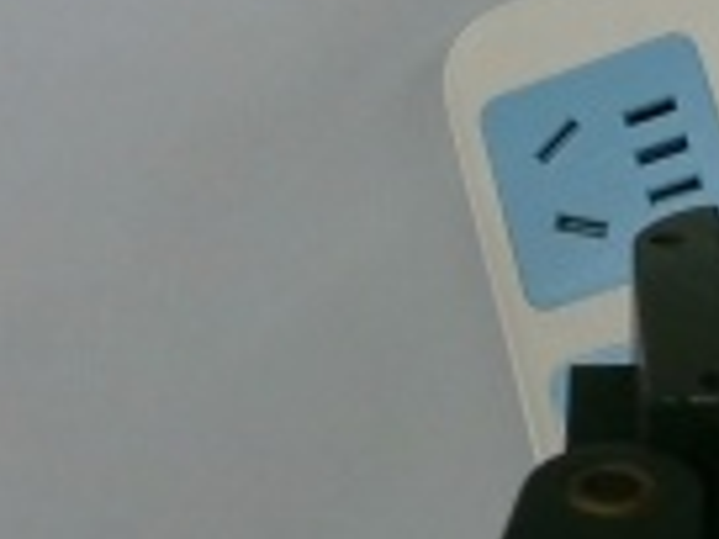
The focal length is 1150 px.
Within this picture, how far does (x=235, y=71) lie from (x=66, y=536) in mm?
91

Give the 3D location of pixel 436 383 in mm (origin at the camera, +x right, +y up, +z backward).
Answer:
(14, -19, -201)

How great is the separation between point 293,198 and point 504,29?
61 millimetres

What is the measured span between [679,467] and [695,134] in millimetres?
96

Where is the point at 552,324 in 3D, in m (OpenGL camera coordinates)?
(0.027, -0.008, -0.162)

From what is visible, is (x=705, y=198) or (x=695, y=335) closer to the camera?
(x=695, y=335)

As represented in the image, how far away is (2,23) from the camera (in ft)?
0.853

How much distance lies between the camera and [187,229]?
9.01 inches

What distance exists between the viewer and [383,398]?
20.4 cm

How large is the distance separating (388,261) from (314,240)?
15mm

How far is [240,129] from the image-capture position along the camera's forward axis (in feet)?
0.752

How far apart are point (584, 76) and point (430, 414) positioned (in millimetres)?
66

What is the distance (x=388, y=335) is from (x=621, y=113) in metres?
0.063

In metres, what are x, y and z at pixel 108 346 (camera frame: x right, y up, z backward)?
(-0.045, -0.014, -0.230)

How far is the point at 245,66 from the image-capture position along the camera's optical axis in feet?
0.761

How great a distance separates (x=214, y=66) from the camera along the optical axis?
0.771ft

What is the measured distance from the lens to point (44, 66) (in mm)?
253

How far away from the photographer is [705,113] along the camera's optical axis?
159 mm

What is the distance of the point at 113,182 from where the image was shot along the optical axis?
23.9 cm
